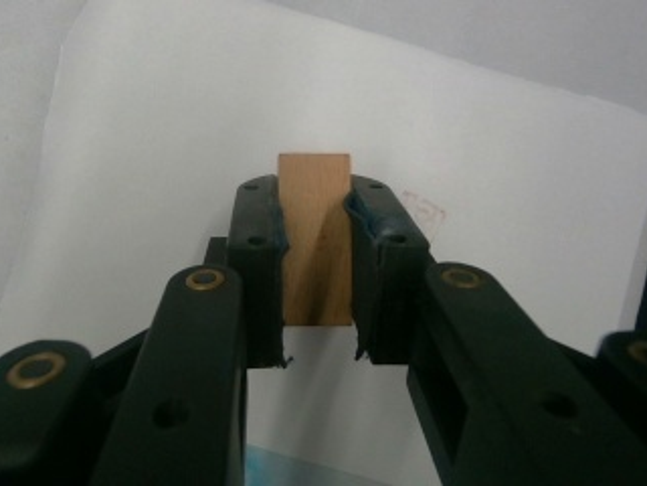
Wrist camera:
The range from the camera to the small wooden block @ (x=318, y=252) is 4 inches.
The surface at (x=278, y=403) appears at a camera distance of 4 inches.
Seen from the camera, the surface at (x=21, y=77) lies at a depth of 4 inches.
